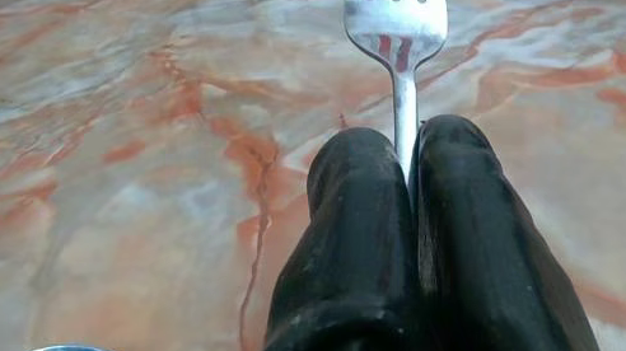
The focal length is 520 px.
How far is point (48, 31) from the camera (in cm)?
52.0
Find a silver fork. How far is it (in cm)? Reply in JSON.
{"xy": [402, 31], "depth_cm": 11.9}
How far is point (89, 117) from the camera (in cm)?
34.2
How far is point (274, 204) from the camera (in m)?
0.24
